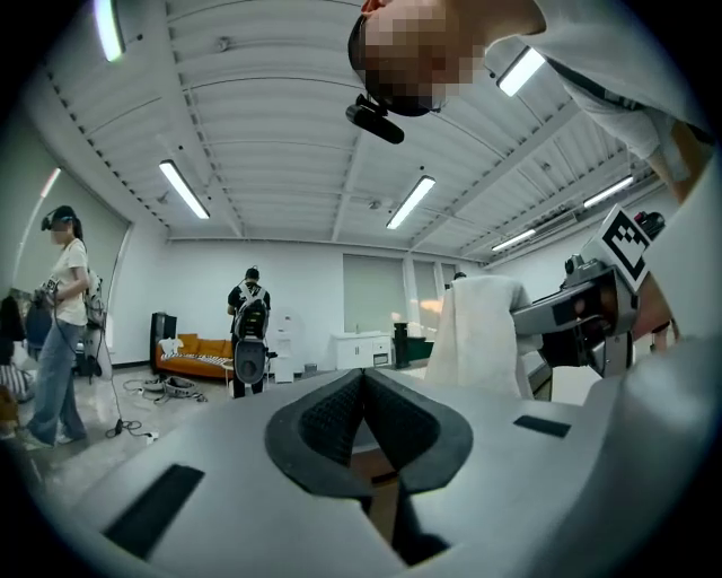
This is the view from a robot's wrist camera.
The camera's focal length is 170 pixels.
Operator: How far does the camera sit from the cloth at (478, 332)? Reply in plain English.
Robot: The cloth at (478, 332) is at a depth of 0.13 metres.
Operator: For the log: distance between the cloth at (478, 332) and pixel (240, 226)? Reply in plain English.
Robot: The distance from the cloth at (478, 332) to pixel (240, 226) is 3.97 metres.
Operator: Please identify which of pixel (377, 340) and pixel (375, 254) is nearest the camera. Reply in plain English.
Robot: Depth-wise, of pixel (377, 340) and pixel (375, 254), the nearer is pixel (377, 340).
Operator: closer one? pixel (254, 218) / pixel (390, 201)
Reply in plain English.
Robot: Between pixel (254, 218) and pixel (390, 201), the one closer to the camera is pixel (390, 201).
Operator: Need to know if pixel (358, 137) is further from the camera than pixel (240, 226).
Robot: no
